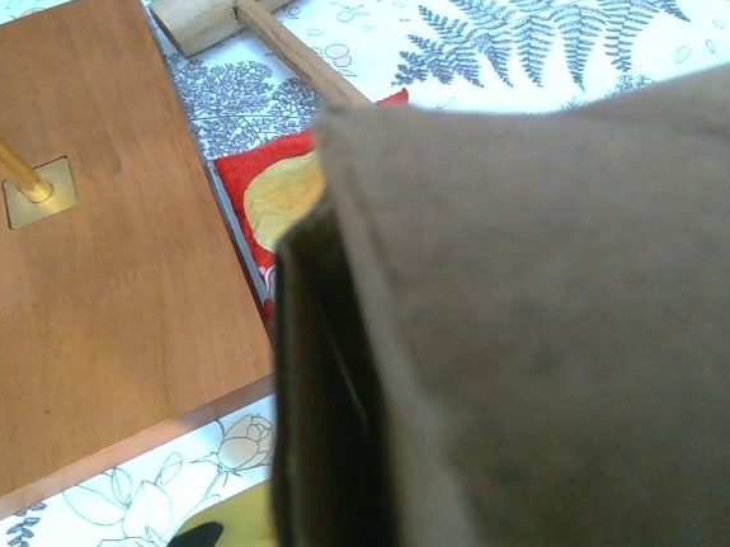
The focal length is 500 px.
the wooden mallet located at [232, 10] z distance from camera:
22.7 cm
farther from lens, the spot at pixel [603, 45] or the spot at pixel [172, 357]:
The spot at pixel [603, 45]
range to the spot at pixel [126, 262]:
17.3 cm
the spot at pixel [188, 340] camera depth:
15.8 cm
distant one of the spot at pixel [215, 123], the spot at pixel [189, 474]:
The spot at pixel [215, 123]
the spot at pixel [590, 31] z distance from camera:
22.7 cm
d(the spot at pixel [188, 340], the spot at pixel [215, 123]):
10.9 cm
